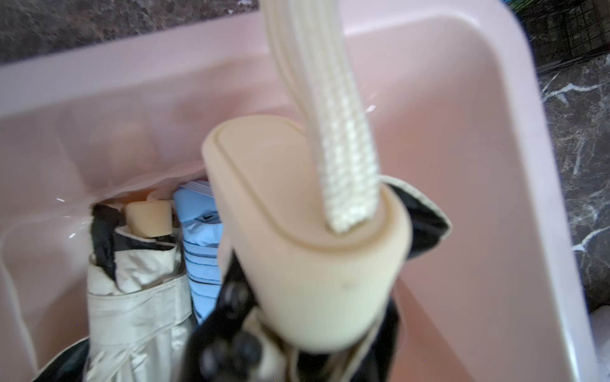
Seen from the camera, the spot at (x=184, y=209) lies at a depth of 153mm.
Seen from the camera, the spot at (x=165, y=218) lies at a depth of 151mm.
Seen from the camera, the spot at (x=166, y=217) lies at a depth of 152mm.
